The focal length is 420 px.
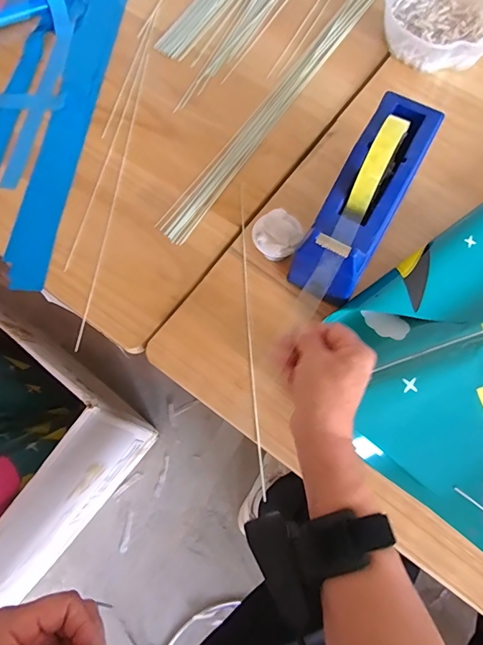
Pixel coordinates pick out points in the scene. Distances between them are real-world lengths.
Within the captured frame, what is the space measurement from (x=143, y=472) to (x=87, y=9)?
0.833 m

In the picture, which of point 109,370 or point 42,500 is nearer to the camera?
point 42,500

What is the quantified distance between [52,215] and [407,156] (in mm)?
403

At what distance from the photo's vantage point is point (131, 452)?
32.60 inches

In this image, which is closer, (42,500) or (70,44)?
(42,500)

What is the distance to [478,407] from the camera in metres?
0.408

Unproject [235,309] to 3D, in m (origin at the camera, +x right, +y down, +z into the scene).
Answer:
(-0.006, -0.013, 0.457)

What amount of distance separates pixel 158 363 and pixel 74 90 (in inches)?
15.76

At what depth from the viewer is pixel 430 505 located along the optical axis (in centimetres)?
39.0

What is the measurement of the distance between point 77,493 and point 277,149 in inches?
23.60

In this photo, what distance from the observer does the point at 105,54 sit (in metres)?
0.600

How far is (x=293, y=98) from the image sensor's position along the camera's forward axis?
0.564 m

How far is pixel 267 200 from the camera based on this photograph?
50.9 cm

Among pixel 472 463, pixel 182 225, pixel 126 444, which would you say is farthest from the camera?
pixel 126 444

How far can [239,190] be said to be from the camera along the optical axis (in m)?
0.513

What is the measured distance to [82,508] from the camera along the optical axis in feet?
2.512

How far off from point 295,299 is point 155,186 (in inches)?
8.92

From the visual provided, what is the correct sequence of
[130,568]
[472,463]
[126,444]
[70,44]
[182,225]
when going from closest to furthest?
[472,463] < [182,225] < [70,44] < [126,444] < [130,568]

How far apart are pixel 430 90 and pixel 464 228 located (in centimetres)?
23.5

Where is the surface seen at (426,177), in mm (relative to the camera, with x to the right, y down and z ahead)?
(228, -179, 519)

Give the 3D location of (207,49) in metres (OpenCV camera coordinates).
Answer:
(-0.047, -0.382, 0.597)

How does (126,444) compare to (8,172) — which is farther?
(126,444)

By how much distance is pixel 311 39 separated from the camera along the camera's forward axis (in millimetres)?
597
